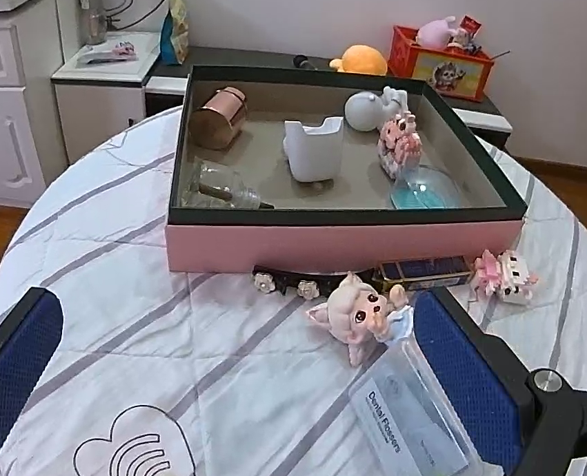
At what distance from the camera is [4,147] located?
3.410 feet

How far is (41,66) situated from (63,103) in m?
0.15

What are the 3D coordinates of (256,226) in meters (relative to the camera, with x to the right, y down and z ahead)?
(-0.024, -0.008, 0.276)

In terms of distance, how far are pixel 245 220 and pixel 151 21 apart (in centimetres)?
134.4

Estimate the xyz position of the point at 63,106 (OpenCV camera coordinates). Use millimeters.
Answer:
(-703, -391, 1122)

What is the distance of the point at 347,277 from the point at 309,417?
0.324 feet

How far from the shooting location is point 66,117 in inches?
45.40

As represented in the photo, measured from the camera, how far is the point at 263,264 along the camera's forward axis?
0.30 metres

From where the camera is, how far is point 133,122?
117.4 centimetres

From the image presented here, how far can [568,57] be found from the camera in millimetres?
1431

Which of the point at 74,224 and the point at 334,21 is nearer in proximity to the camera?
the point at 74,224

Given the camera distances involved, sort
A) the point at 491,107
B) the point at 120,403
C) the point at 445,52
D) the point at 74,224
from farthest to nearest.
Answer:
the point at 491,107 > the point at 445,52 > the point at 74,224 > the point at 120,403

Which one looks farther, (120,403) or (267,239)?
(267,239)

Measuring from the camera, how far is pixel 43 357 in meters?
0.09

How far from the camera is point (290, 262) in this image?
0.995 feet

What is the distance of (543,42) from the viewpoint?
4.564 feet

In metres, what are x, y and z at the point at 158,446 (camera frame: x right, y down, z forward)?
(-0.068, 0.117, 0.204)

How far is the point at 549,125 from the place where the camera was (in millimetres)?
1665

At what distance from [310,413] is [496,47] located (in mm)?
1649

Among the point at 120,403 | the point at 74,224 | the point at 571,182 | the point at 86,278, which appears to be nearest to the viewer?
the point at 120,403

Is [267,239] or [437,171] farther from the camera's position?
[437,171]

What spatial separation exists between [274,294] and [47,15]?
1154 millimetres

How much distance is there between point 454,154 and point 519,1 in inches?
54.11
